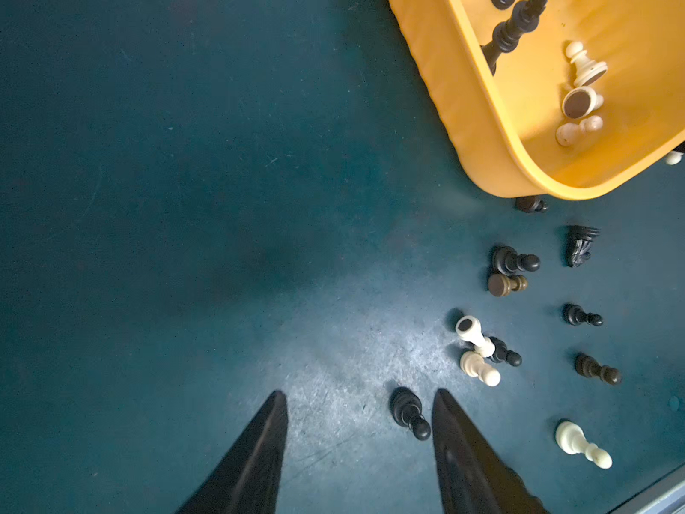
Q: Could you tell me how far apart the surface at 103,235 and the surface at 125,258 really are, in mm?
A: about 16 mm
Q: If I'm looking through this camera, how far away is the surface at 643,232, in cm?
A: about 23 cm
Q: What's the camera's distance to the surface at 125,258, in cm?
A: about 17 cm
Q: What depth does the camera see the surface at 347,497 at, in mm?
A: about 191 mm
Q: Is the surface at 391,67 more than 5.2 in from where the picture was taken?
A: yep
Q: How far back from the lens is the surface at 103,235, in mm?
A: about 169 mm
